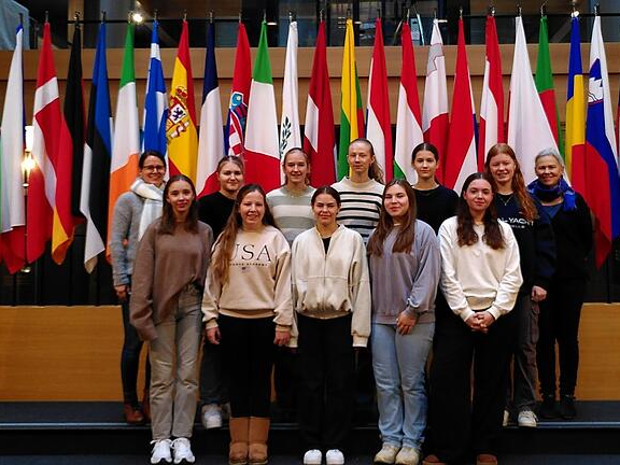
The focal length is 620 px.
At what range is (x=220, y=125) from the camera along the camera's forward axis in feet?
14.7

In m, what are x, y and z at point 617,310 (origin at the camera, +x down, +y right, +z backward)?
(0.53, 2.09, -4.19)

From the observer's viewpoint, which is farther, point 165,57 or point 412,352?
point 165,57

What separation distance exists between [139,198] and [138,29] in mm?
4426

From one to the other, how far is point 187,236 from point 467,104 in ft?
7.29

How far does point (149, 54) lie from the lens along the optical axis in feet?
16.9

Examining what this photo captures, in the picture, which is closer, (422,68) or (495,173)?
(495,173)

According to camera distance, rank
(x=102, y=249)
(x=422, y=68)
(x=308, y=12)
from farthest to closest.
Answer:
(x=308, y=12)
(x=422, y=68)
(x=102, y=249)

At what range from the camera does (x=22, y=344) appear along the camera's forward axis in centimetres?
436

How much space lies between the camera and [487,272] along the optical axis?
305cm

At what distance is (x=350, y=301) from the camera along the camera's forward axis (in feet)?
10.2

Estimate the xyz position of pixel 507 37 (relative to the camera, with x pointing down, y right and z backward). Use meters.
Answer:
(-1.90, 1.92, -5.99)

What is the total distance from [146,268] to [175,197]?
0.39 meters

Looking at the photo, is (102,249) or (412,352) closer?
(412,352)

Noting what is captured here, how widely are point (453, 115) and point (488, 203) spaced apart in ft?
4.57

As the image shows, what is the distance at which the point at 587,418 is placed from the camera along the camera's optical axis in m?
3.58

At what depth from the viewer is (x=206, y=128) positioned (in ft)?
14.5

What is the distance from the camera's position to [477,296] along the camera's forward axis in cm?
303

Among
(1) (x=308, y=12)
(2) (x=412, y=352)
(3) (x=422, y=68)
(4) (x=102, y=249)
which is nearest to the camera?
(2) (x=412, y=352)

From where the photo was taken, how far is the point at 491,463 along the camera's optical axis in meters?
3.07

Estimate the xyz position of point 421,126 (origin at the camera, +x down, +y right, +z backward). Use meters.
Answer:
(-0.77, 0.80, -4.48)

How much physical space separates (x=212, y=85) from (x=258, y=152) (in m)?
0.64

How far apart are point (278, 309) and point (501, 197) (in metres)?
1.34
